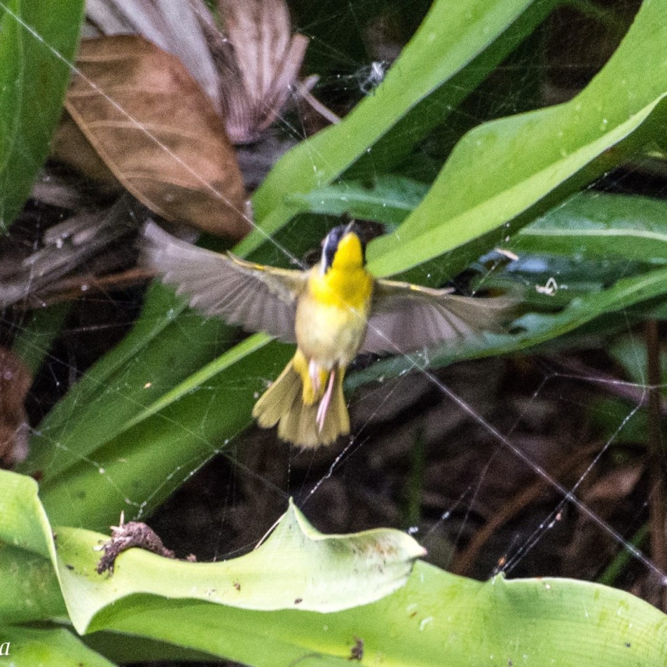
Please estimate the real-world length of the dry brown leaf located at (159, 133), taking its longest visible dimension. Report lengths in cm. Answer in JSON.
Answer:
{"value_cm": 13.3}
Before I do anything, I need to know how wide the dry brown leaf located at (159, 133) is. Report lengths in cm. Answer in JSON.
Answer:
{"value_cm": 6.4}
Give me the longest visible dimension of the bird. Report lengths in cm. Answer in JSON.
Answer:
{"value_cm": 17.1}
